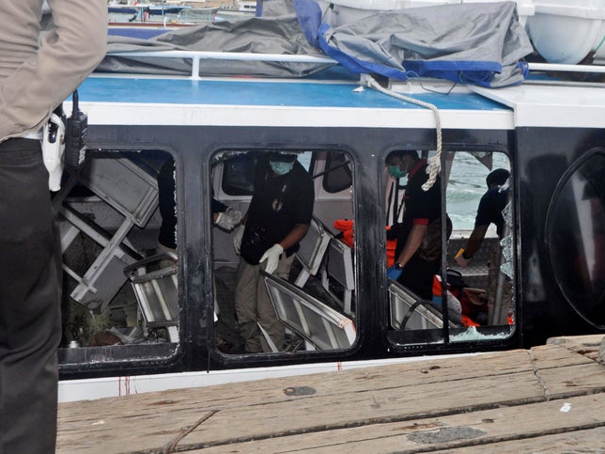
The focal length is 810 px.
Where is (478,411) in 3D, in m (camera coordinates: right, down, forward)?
(0.59, 0.62, 2.74)

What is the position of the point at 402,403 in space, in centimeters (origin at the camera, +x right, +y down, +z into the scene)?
(34, 60, 277)

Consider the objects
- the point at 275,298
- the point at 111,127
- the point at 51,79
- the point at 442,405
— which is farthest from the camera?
the point at 275,298

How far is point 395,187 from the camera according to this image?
287 inches

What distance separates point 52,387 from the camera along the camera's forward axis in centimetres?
216

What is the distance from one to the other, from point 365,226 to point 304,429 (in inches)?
59.1

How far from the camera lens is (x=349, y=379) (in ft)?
9.79

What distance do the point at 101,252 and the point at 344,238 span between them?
6.42 ft

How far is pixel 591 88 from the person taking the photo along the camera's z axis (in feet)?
15.9

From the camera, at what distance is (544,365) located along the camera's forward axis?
123 inches

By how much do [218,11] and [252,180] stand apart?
624 inches

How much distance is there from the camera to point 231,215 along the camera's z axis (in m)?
5.97

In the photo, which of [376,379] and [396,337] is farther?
[396,337]

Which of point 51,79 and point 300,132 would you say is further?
point 300,132

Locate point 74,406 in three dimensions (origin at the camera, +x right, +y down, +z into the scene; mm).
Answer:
(-779, 614, 2792)

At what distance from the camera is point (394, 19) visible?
4527 mm

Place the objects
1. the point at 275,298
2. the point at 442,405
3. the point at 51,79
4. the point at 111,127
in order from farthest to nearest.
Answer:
the point at 275,298, the point at 111,127, the point at 442,405, the point at 51,79

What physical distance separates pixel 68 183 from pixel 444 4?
103 inches

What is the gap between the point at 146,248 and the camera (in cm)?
674

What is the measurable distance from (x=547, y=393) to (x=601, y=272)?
5.11 feet

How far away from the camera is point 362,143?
12.7ft

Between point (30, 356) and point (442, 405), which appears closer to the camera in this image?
point (30, 356)

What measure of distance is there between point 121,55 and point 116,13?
14723 mm
